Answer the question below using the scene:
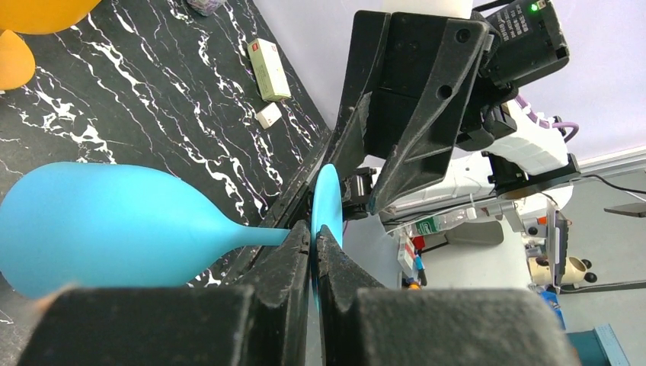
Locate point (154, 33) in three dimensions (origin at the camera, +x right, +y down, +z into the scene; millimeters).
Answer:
(-233, -218, 467)

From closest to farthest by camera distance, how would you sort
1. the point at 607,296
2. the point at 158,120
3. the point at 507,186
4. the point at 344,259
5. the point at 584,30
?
the point at 344,259
the point at 158,120
the point at 507,186
the point at 584,30
the point at 607,296

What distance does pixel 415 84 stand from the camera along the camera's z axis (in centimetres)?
21.7

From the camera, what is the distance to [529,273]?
8.353 feet

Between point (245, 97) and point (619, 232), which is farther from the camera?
point (619, 232)

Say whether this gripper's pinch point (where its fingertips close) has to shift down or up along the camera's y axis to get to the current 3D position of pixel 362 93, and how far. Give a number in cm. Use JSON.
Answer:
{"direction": "up", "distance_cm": 7.6}

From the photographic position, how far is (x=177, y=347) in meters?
0.030

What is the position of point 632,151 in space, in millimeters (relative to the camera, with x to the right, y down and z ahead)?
(660, -73, 679)

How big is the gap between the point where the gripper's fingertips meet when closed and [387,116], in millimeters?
122

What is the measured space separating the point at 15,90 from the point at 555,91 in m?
0.864

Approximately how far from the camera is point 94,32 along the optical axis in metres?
0.396

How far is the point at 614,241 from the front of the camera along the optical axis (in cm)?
252.1

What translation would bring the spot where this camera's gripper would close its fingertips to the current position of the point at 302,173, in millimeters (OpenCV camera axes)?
(-29, -44, 531)

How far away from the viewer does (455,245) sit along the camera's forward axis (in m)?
3.013

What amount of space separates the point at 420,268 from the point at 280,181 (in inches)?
26.24

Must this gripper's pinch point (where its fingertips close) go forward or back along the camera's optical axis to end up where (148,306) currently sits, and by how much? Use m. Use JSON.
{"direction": "back", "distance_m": 0.117}

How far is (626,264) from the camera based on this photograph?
238.7cm

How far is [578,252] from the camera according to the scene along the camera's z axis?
2.601 m

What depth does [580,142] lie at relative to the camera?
71.6 cm

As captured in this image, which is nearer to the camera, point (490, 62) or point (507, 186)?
point (490, 62)

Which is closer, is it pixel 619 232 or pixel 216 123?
pixel 216 123

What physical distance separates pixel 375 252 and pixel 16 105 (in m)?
0.746

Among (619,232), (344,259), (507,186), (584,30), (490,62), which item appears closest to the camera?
(344,259)

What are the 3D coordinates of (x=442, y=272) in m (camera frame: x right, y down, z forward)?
(1.107, 0.762, 2.900)

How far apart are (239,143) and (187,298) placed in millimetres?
537

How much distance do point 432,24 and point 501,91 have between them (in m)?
0.129

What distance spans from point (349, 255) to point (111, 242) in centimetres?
64.4
